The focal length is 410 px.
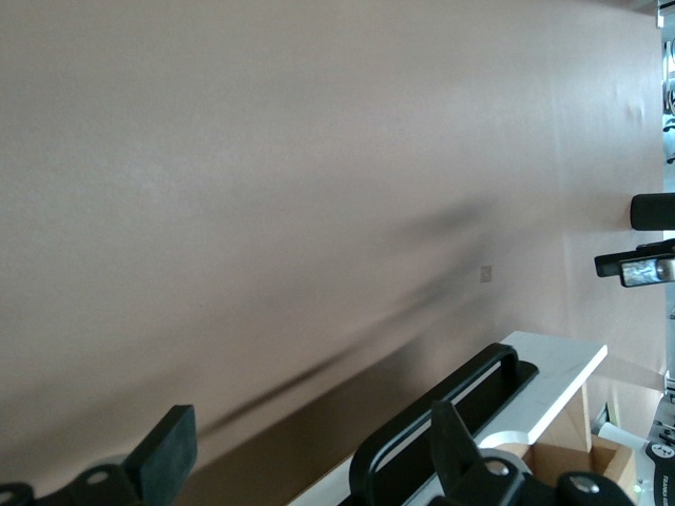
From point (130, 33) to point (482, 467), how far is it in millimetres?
318

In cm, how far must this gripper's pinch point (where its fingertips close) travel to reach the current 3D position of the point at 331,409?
25.0

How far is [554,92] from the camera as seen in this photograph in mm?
724

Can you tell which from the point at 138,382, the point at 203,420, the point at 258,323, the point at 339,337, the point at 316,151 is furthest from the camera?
the point at 339,337

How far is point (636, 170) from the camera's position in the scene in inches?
42.88

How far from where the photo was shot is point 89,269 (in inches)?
10.24

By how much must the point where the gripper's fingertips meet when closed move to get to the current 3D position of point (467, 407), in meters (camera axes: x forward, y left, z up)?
(0.120, -0.099, -0.042)

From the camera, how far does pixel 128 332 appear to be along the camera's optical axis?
27.6 centimetres

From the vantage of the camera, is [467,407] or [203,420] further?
[203,420]

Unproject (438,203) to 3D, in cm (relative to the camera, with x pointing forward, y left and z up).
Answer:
(50.4, -12.0, 6.6)

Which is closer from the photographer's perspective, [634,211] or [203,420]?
[203,420]

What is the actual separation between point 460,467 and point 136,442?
0.253m

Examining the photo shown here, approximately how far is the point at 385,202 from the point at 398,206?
21mm

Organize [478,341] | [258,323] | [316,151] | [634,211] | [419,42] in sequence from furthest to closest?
[634,211] → [478,341] → [419,42] → [316,151] → [258,323]

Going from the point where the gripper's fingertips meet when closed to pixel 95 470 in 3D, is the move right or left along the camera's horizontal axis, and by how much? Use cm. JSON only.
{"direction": "left", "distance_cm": 5.4}

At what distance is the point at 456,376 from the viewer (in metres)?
0.283

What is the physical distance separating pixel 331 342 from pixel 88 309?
21.1 cm

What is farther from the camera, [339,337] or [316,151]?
[339,337]

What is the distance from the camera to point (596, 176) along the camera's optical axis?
34.73 inches

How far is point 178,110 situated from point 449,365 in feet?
1.411

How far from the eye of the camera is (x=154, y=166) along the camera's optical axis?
0.285 meters

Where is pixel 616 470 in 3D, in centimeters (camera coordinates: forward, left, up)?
(34.2, -23.2, -18.0)

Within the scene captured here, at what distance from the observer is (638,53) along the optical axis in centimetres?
106.5

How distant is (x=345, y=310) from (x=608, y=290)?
828 mm

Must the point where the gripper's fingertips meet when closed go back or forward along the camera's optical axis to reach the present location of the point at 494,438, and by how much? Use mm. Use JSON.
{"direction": "forward", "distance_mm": 95}

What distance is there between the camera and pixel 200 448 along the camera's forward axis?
312 mm

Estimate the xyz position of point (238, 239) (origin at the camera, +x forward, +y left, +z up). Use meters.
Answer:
(0.329, 0.082, 0.014)
